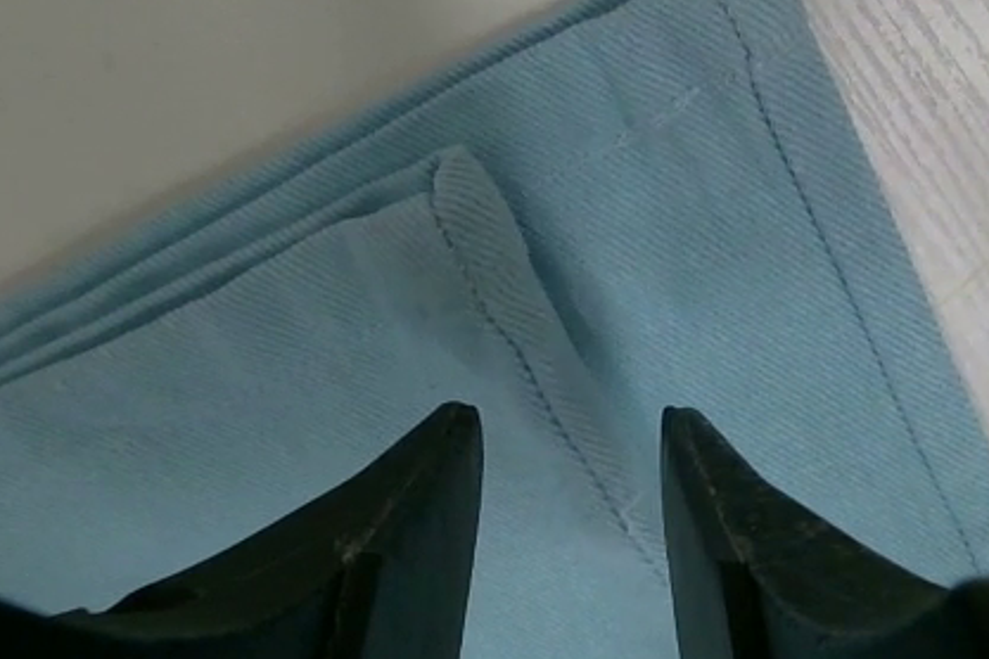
> Still short of the cloth at pixel (622,219) after the jaws advance 0.8 inches straight ahead? Answer yes or no.
yes
> lateral delta fingertips to the cloth at pixel (622,219)
Give it in inches.
right 0.4 inches
